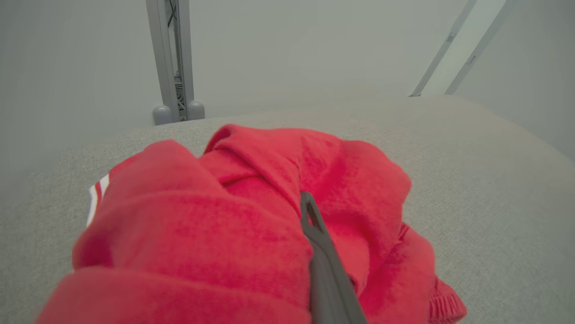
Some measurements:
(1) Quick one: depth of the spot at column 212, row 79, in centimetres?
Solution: Maybe 52.7 cm.
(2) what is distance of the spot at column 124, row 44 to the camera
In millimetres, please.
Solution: About 383 mm from the camera.
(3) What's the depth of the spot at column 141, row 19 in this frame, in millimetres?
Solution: It's 371 mm away.
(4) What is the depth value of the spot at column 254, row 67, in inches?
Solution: 22.2 in or so.
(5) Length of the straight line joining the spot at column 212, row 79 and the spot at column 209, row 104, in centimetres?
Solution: Roughly 7.0 cm.
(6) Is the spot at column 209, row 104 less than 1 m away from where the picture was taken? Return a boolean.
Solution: true
